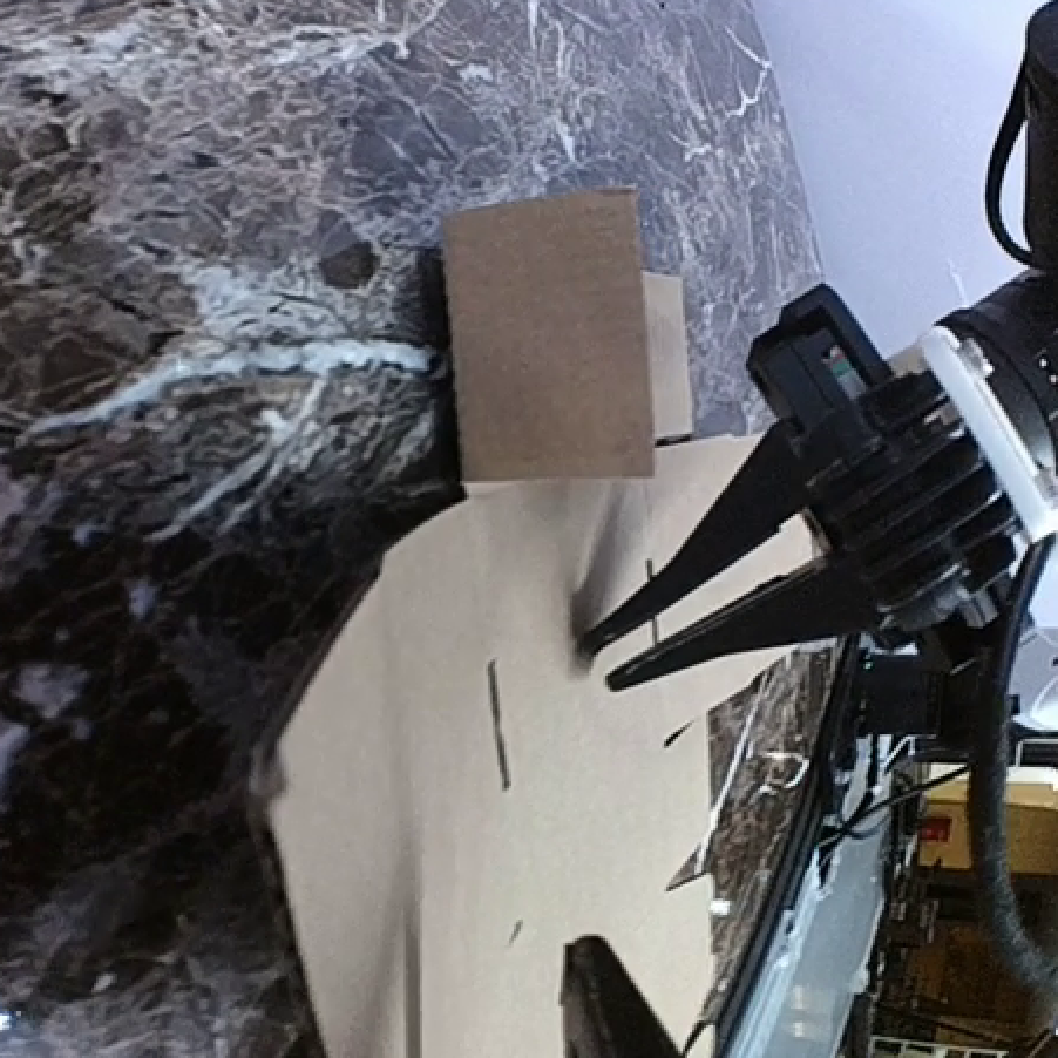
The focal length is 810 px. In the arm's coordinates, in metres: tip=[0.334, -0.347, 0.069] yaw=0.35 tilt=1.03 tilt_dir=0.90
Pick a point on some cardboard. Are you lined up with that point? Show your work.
Cardboard: pixel (540, 273)
Where the gripper would land if it went straight down: (225, 878)
Error right in the image: about 0.053 m
Error up in the image: about 0.110 m
Image right, in the arm's axes = (cos(yaw), sin(yaw)) = (cos(0.35), sin(0.35)) = (0.939, 0.343)
Image up, in the arm's axes = (-sin(yaw), cos(yaw)) = (-0.343, 0.939)
Move = error right * image right + error up * image up = 0.053 * (0.939, 0.343) + 0.110 * (-0.343, 0.939) = (0.012, 0.121) m
Target = tip + move = (0.334, -0.347) + (0.012, 0.121) = (0.346, -0.226) m
Distance to move = sqrt(0.012^2 + 0.121^2) = 0.122 m
Lined up (within 0.02 m)? 0.122 >= 0.02, so no
